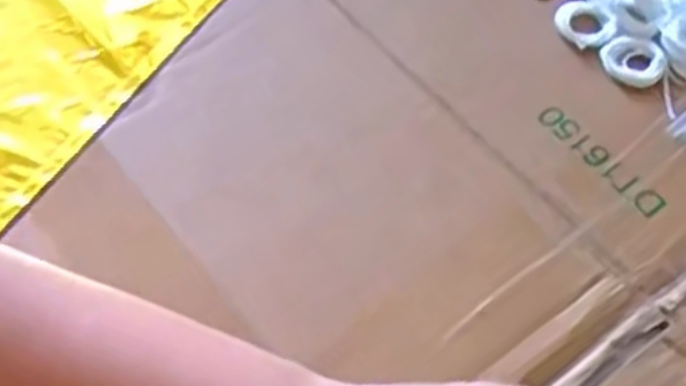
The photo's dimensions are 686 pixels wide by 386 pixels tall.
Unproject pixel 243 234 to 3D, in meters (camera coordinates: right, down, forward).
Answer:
(-0.040, 0.016, 0.376)

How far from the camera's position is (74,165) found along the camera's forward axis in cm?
39.4

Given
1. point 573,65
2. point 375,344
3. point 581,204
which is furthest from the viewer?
point 573,65

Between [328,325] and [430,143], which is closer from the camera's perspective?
[328,325]

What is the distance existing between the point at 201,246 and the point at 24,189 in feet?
0.263

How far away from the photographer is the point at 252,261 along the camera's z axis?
14.54 inches

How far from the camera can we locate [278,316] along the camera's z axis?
35.7cm

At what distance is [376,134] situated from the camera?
41.2cm

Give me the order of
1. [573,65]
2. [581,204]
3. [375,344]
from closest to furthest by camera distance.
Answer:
1. [375,344]
2. [581,204]
3. [573,65]

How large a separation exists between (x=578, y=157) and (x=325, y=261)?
12.4 cm

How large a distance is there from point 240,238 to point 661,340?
162mm

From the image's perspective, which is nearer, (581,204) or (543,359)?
(543,359)

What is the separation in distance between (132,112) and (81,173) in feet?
0.122

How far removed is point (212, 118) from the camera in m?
0.412

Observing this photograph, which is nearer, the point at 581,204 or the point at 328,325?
the point at 328,325

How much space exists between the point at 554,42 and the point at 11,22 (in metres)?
0.254

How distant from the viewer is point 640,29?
0.451m

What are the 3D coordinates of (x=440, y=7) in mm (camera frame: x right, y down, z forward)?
(46, -89, 462)

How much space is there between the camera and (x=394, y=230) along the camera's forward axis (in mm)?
385

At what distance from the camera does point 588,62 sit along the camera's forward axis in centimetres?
44.7

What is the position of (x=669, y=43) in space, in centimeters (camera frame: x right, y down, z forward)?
(14.7, -6.8, 44.7)

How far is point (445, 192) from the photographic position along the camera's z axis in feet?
1.311

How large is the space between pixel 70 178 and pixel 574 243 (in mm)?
207
